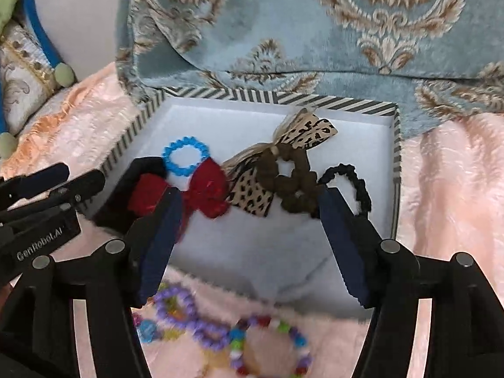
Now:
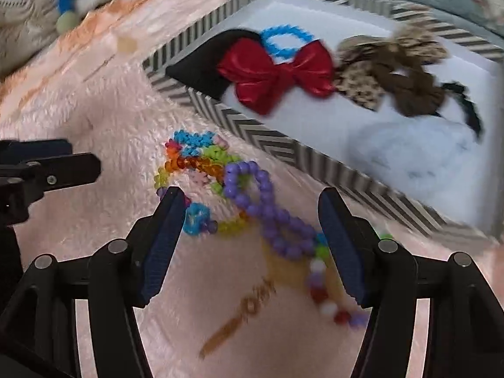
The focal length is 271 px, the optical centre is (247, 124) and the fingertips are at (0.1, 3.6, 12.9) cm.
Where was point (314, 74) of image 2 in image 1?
[207, 197]
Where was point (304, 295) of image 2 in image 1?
[231, 373]
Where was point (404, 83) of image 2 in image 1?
[288, 186]
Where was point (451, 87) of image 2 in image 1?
[337, 171]
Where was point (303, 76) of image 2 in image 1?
[201, 200]
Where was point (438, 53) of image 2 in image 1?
[323, 135]
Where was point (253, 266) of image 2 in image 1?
[194, 358]
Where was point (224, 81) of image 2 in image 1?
[138, 215]
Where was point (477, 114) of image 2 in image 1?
[366, 191]
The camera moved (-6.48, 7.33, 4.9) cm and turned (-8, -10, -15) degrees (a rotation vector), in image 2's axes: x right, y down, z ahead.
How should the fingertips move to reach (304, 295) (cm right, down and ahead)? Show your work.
Match in image 1: (231, 373)
Lens distortion: too large to triangulate
Estimated depth ≈ 12.9 cm
Right of the camera ≈ 3.2 cm
Down from the camera ≈ 9.7 cm
Offset = (right, down, depth) − fingertips = (3.2, 9.7, 12.9) − (0.1, 3.6, 12.9) = (3.1, 6.1, 0.0) cm
If I closed now, would that point be between the fingertips? no
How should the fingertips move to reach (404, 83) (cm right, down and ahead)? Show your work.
Match in image 1: (288, 186)
Lens distortion: too large to triangulate
Estimated depth ≈ 20.2 cm
Right of the camera ≈ 13.4 cm
Down from the camera ≈ -3.6 cm
Offset = (right, down, depth) − fingertips = (13.4, -3.6, 20.2) − (0.1, 3.6, 12.9) = (13.3, -7.2, 7.3) cm
If I closed now, would that point be between the fingertips? no
